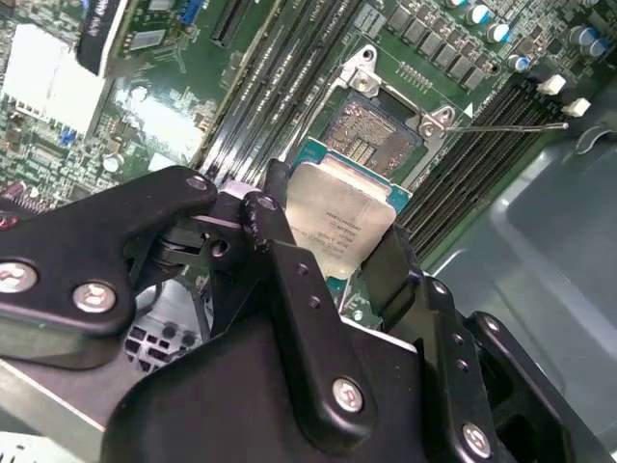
- How far away does the spot at 175,262 sit from the point where this was shot? Use a full sentence.
- The z-distance from the camera to the spot at 175,262 is 3.9 inches.
- For this image, is the camera closer to the spot at 160,295 or not, when compared with the open socket at 372,134?
- nope
- Give me the range from the camera to the cpu at 345,213. Use a full sentence.
- From the viewpoint of this photo, the cpu at 345,213 is 5.6 inches away.
- Of the two, the spot at 119,56 and the spot at 54,150, which one is farther back? Use a full sentence.
- Seen from the camera, of the spot at 119,56 and the spot at 54,150 the further one is the spot at 54,150.
- What distance is the spot at 374,182 from the camera at? Use a full sentence.
- In camera coordinates, the spot at 374,182 has a depth of 5.7 inches.
- The spot at 482,351 is how far from the camera? Use a full sentence.
- The camera sees the spot at 482,351 at a depth of 4.2 inches.
- From this vantage point, how far off is the spot at 277,352? Use a full sentence.
- In camera coordinates, the spot at 277,352 has a depth of 2.8 inches.
